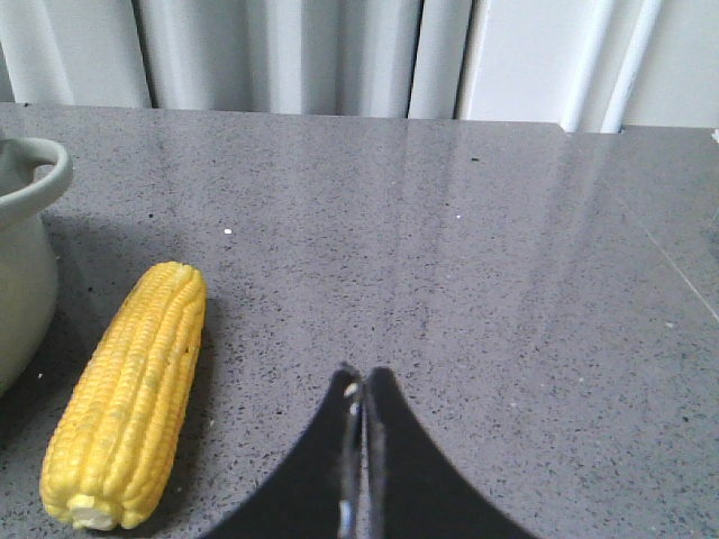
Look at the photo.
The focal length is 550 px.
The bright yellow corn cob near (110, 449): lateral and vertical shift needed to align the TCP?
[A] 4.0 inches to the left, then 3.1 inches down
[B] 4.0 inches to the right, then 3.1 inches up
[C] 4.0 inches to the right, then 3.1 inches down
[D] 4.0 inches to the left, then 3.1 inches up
A
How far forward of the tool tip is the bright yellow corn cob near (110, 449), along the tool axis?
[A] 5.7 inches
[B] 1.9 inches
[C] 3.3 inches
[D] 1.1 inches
C
